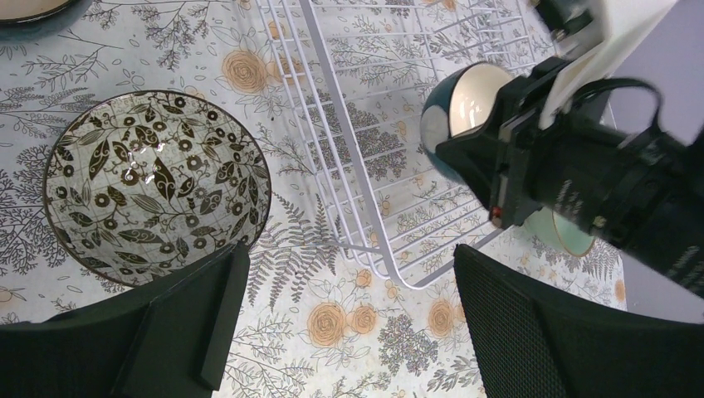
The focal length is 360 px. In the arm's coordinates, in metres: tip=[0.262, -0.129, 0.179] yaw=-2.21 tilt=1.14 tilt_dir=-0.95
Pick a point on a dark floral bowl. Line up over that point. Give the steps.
Dark floral bowl: at (157, 182)
Spot straight below the gripper: (236, 255)
Error right in the picture ≈ -0.063 m
Error up in the picture ≈ 0.048 m
Picture right, in the arm's axes = (cos(yaw), sin(yaw)) = (cos(-2.21), sin(-2.21)) = (-0.597, -0.803)
Picture up, in the arm's axes = (-sin(yaw), cos(yaw)) = (0.803, -0.597)
Move = error right × picture right + error up × picture up = -0.063 × (-0.597, -0.803) + 0.048 × (0.803, -0.597) = (0.076, 0.022) m
New position = tip + move = (0.262, -0.129) + (0.076, 0.022) = (0.338, -0.107) m
Distance to move = √(0.076² + 0.022²) = 0.079 m
Lined up already (within 0.02 m)? 0.079 ≥ 0.02, so no
